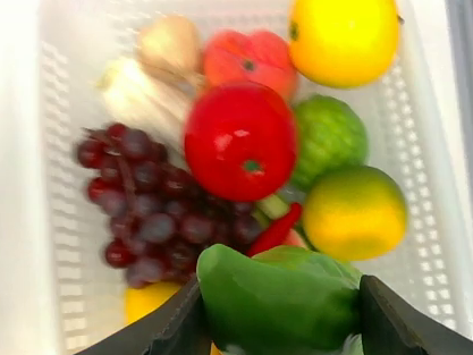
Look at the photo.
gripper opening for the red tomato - 6.9 centimeters
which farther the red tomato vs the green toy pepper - the red tomato
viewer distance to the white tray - 28.8 centimeters
